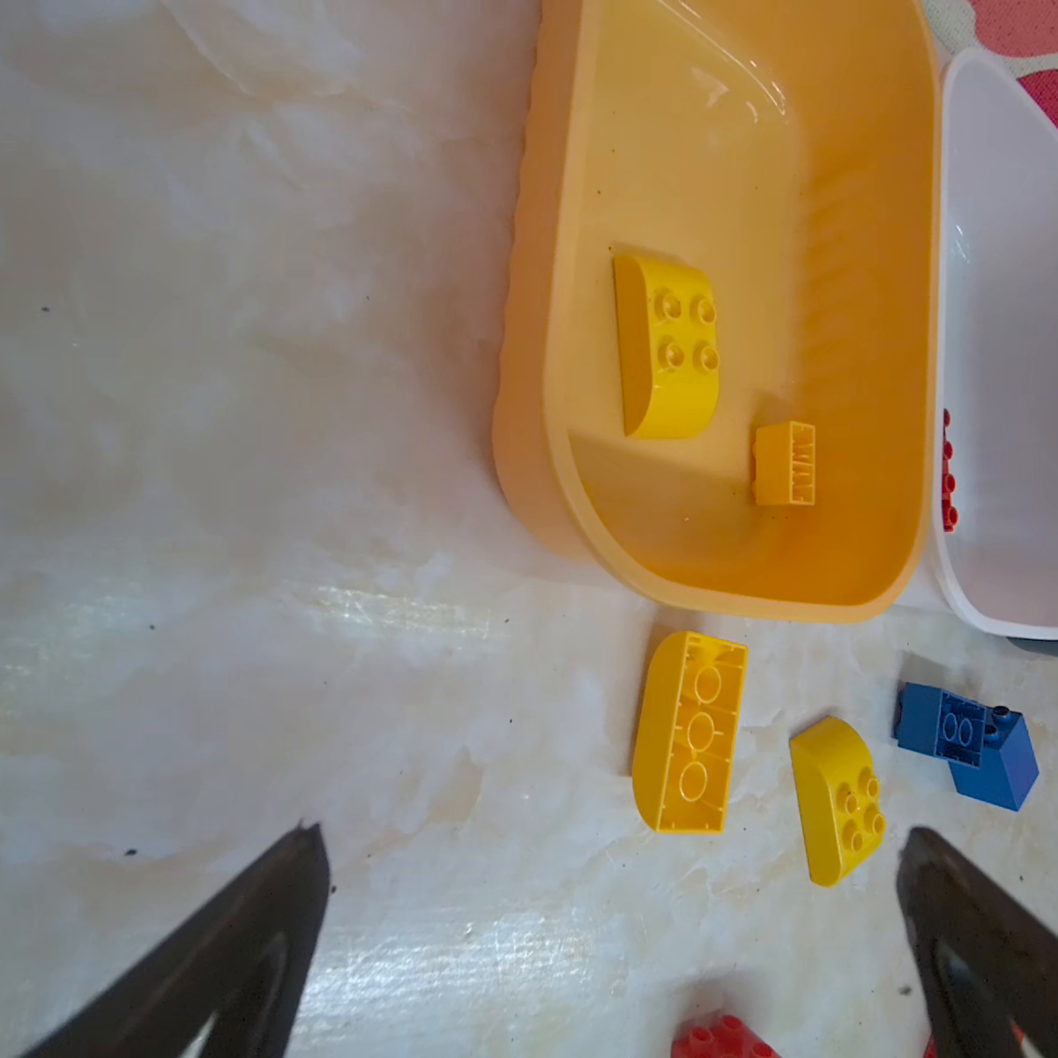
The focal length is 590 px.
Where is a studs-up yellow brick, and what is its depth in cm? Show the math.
Pixel: (666, 310)
Edges: (619, 348), (716, 341)
Size in the image = √((716 - 619)² + (348 - 341)²) = 97 px
Actual size ≈ 3.7 cm
Depth = focal length · actual size / size in the image = 590 · 3.7 / 97 = 22.5 cm
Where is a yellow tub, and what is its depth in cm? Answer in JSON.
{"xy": [732, 141], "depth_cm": 26.3}
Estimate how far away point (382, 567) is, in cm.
17.8
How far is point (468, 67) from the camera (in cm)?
20.1
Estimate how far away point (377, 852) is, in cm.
17.3
